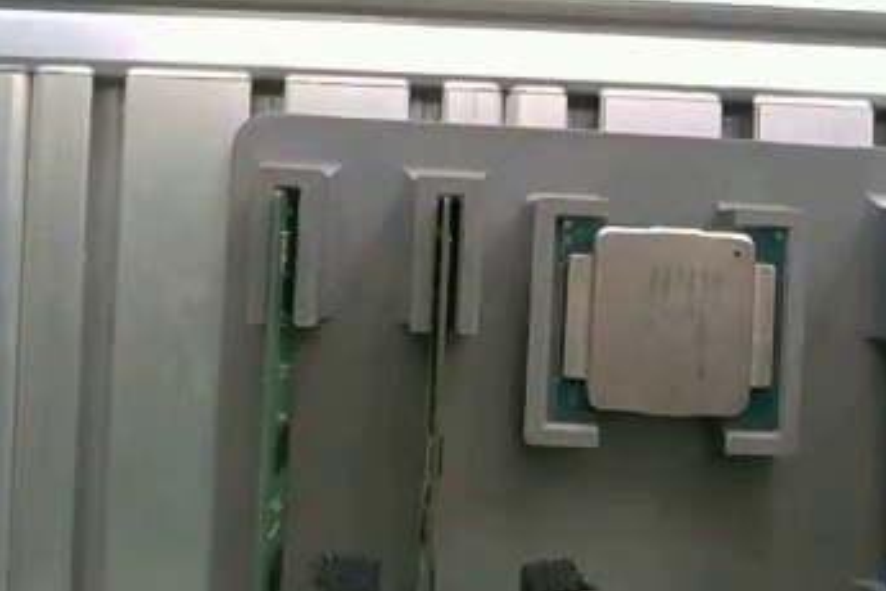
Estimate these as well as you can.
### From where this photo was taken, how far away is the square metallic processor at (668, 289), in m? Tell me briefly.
The square metallic processor at (668, 289) has a depth from the camera of 0.235 m.

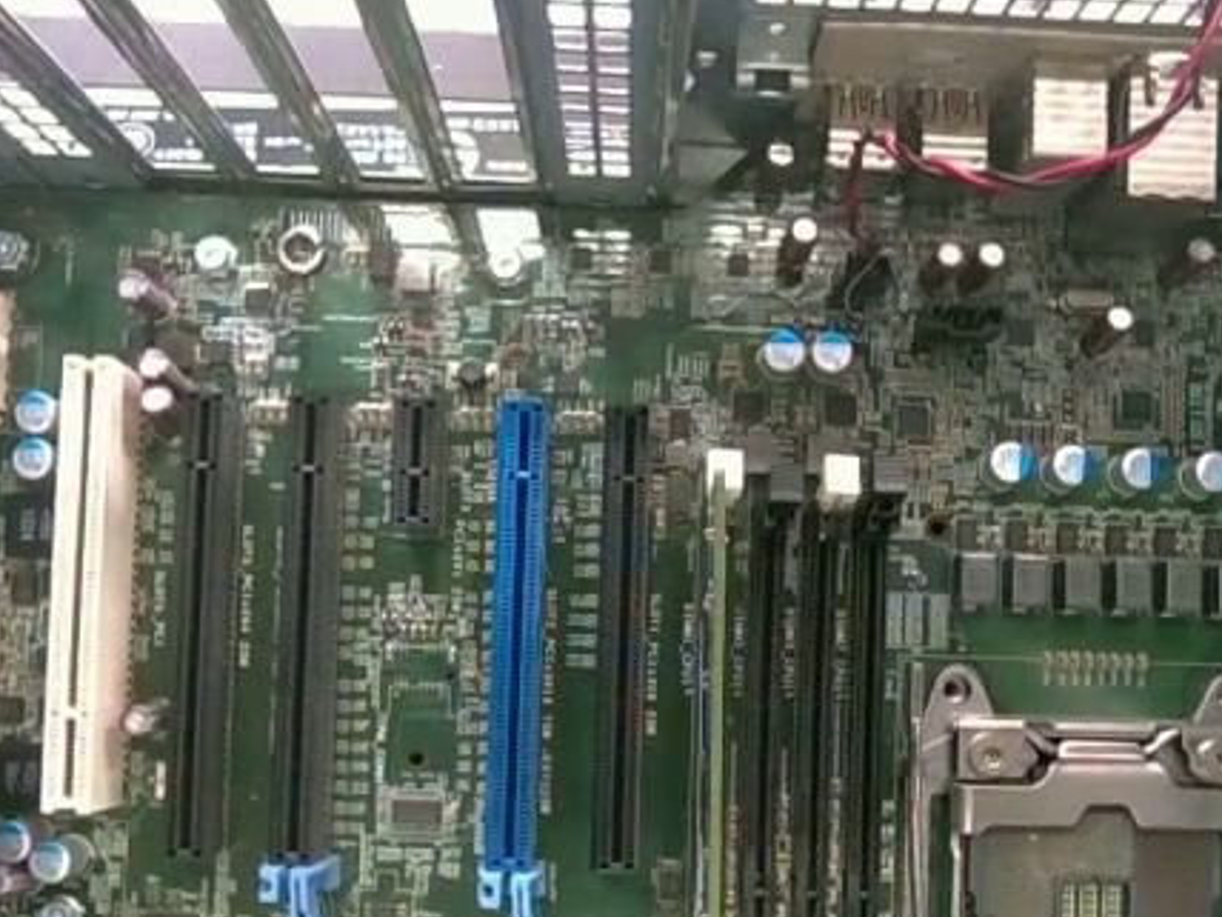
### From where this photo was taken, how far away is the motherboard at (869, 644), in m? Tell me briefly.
The motherboard at (869, 644) has a depth from the camera of 0.224 m.

